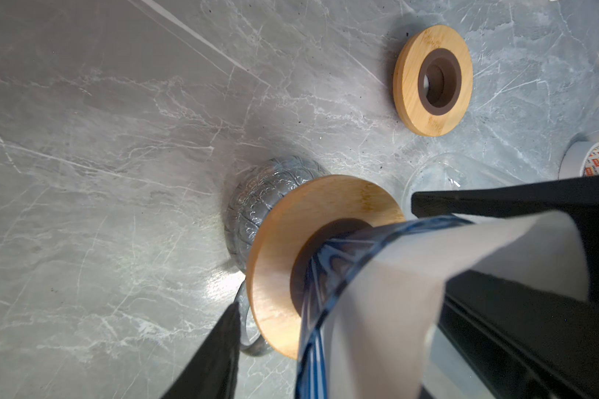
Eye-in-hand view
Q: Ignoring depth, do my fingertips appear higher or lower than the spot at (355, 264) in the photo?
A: lower
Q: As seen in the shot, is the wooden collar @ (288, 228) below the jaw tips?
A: no
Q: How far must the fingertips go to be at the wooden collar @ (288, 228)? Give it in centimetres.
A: 3.8
